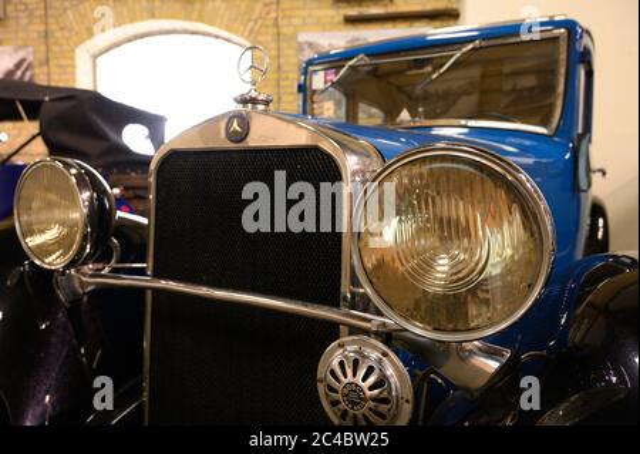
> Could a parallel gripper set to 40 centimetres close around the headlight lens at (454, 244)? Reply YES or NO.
YES
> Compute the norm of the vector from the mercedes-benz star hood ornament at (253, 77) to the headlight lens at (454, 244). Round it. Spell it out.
Sixty-six centimetres
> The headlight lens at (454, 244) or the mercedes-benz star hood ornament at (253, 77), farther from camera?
The mercedes-benz star hood ornament
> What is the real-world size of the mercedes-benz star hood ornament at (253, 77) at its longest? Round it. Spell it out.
Twelve centimetres
